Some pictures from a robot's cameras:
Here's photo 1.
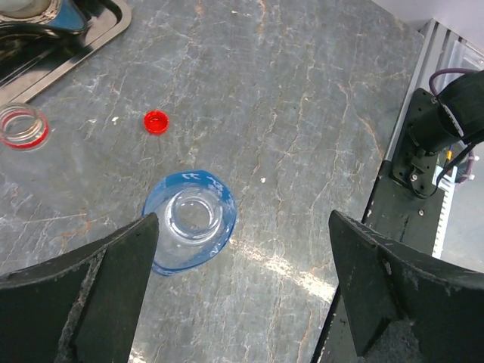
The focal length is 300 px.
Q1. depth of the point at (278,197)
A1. Approximately 15.5 inches.

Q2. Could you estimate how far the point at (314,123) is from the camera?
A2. I'd estimate 17.7 inches.

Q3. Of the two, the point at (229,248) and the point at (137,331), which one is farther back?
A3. The point at (229,248) is more distant.

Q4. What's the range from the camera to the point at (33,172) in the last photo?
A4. Depth: 10.0 inches.

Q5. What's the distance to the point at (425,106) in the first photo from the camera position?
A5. 20.1 inches.

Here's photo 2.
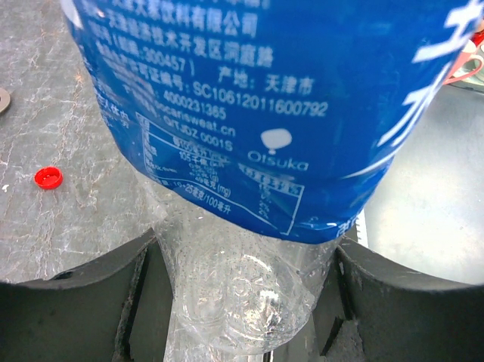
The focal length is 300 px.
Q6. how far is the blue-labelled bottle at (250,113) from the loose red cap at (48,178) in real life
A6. roughly 16.8 inches

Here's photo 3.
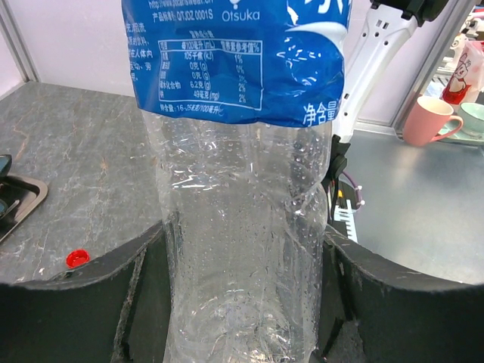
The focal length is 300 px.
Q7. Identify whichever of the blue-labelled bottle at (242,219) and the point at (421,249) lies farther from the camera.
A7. It would be the point at (421,249).

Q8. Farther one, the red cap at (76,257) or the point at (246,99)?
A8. The red cap at (76,257), it's more distant.

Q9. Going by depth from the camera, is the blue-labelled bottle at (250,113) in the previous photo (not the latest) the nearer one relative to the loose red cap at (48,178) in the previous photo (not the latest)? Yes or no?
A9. Yes

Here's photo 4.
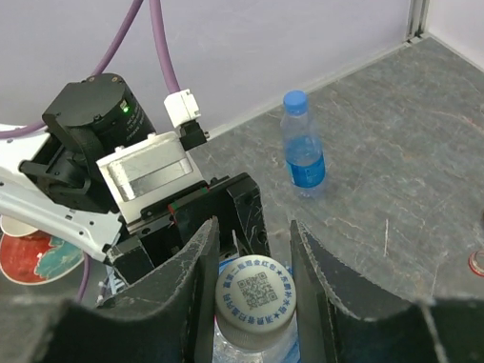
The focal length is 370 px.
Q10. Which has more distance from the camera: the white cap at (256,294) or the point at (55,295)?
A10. The point at (55,295) sits farther back.

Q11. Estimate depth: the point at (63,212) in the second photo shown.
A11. That's 14.3 inches.

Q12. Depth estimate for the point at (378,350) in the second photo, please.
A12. It's about 2.8 inches away.

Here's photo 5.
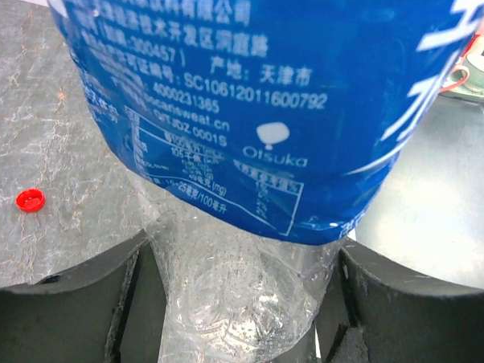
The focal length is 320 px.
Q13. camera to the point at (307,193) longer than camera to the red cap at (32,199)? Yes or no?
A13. No

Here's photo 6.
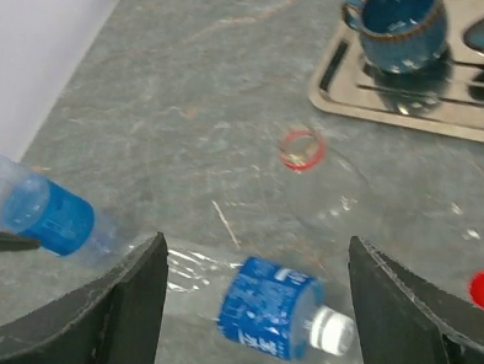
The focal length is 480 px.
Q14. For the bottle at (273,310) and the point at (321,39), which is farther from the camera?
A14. It would be the point at (321,39).

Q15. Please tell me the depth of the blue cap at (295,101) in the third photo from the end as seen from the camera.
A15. Maybe 19.8 inches.

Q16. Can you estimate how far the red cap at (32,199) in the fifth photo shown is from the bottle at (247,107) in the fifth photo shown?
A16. About 17.5 inches apart.

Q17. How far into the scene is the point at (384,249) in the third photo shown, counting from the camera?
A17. Estimated at 20.3 inches.

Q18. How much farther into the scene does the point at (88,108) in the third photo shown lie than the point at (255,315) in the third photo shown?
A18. Roughly 24.1 inches farther from the camera.

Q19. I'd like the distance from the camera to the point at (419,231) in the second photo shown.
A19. Approximately 17.6 inches.

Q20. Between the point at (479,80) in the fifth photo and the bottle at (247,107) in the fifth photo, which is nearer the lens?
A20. The bottle at (247,107) in the fifth photo is closer to the camera.

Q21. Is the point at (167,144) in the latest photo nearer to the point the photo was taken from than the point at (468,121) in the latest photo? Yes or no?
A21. No

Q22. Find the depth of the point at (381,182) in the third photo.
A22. Estimated at 25.2 inches.

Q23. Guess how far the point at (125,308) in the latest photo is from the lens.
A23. Looks like 4.1 inches.

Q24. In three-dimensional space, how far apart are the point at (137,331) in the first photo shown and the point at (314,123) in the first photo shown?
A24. I get 14.0 inches.

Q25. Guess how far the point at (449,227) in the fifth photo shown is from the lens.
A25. I'd estimate 19.8 inches.

